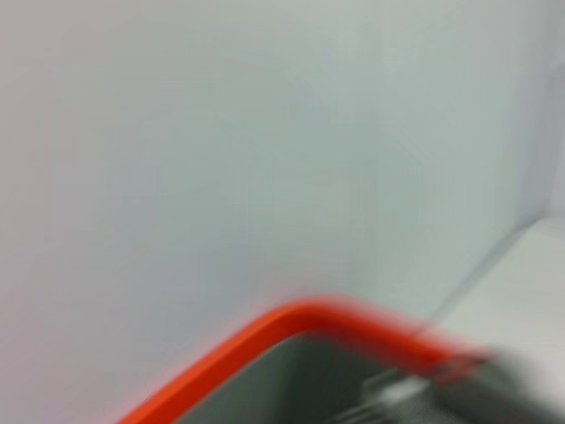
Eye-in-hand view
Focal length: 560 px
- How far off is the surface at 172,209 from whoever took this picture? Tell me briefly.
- The range from the camera to the surface at 172,209 is 0.308m.
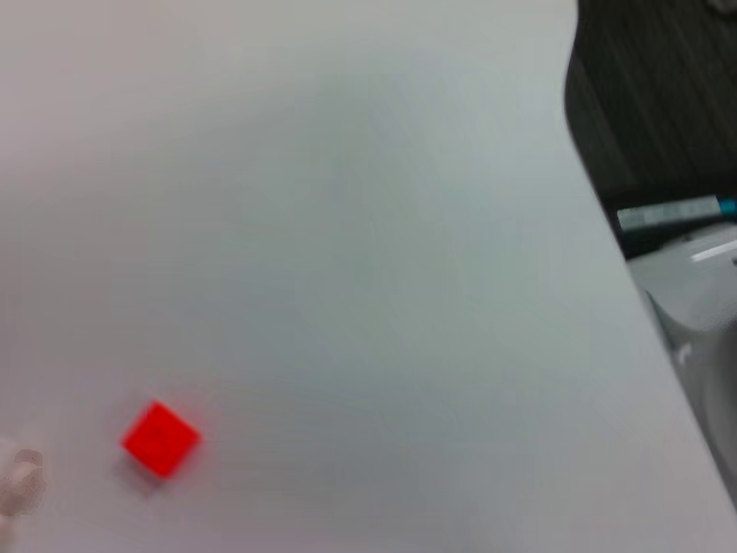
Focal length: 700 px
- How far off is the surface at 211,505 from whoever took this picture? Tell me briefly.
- The range from the camera to the surface at 211,505 is 0.203m.
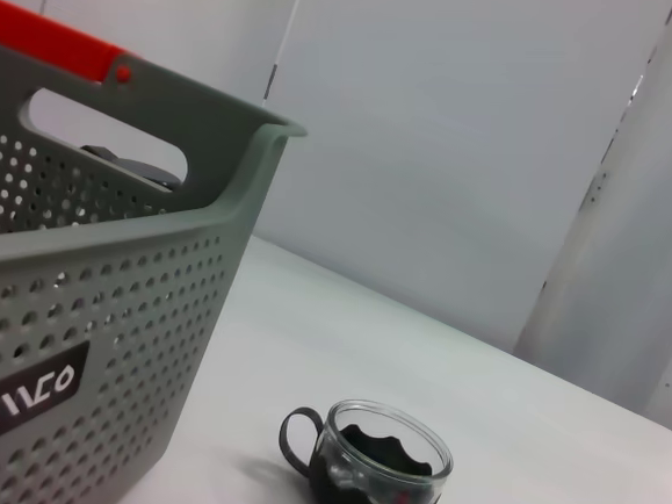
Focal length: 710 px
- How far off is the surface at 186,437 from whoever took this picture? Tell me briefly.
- The range from the camera to the surface at 186,437 is 0.416m.
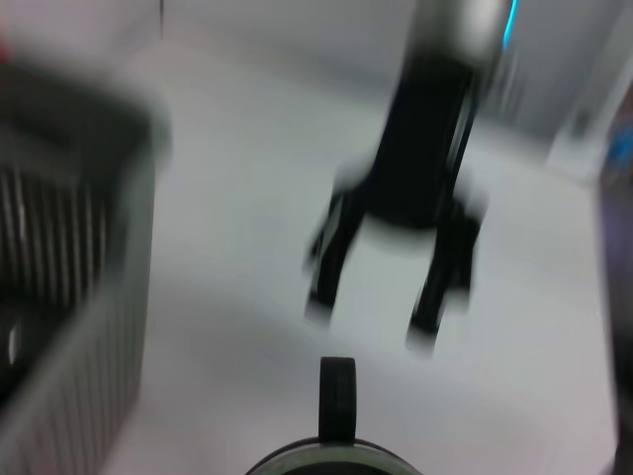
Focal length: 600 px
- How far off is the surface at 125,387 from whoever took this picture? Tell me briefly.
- The range from the camera to the surface at 125,387 is 0.364m.
